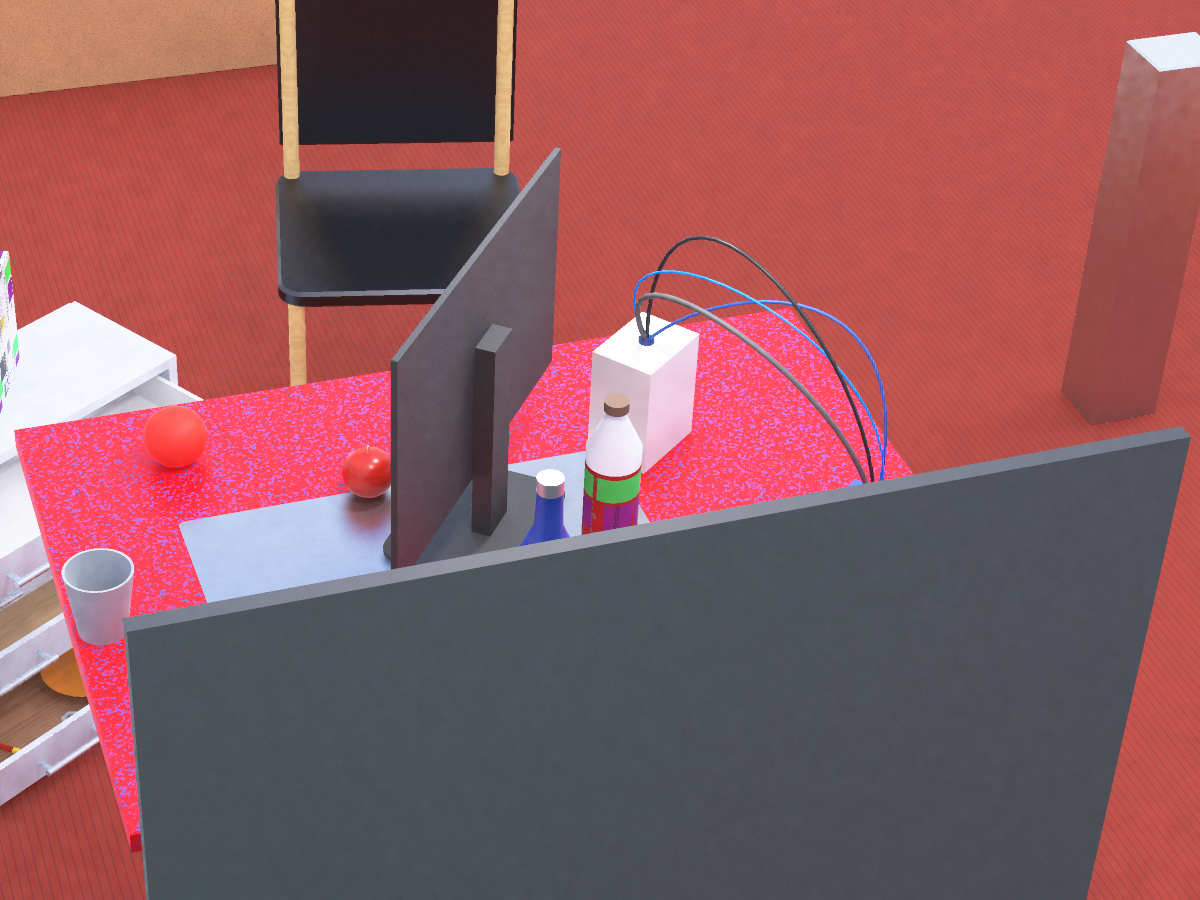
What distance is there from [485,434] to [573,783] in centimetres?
55.4

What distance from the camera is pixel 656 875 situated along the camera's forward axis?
271.0 centimetres

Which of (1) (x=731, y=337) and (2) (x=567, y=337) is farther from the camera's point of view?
(2) (x=567, y=337)

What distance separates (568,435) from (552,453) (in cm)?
4.6

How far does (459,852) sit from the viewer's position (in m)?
2.586

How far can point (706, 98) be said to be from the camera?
5849 mm

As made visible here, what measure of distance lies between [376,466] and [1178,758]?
64.23 inches

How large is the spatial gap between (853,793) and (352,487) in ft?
2.513

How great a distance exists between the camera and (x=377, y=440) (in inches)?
127.80

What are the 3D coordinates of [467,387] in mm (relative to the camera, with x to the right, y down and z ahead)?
(-154, -73, 2937)

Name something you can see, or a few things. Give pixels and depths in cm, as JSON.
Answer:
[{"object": "monitor", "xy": [474, 390], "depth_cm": 296.1}, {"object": "bottle", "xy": [612, 470], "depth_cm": 298.5}]

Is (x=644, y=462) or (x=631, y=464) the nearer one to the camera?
(x=631, y=464)

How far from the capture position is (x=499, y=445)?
302.3cm

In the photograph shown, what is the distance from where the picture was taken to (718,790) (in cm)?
266.6

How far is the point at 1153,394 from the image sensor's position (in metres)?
4.850

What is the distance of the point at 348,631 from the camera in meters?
2.363

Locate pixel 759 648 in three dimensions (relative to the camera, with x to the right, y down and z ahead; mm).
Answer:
(162, 202, 2564)

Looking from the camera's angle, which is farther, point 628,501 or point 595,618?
point 628,501
